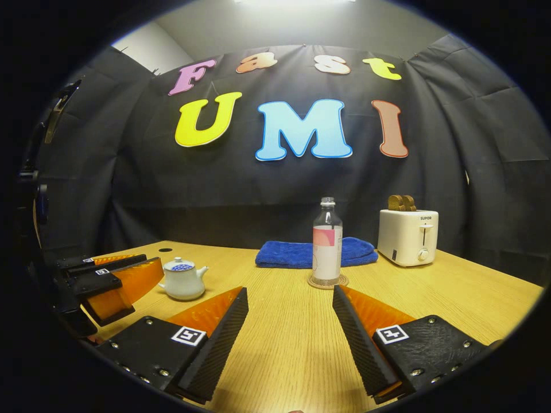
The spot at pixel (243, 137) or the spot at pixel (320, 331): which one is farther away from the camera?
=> spot at pixel (243, 137)
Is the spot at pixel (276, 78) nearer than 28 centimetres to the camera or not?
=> no
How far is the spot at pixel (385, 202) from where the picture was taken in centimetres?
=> 60.7
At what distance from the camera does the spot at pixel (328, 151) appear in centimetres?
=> 63.2
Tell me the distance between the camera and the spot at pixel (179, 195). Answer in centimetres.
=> 69.1
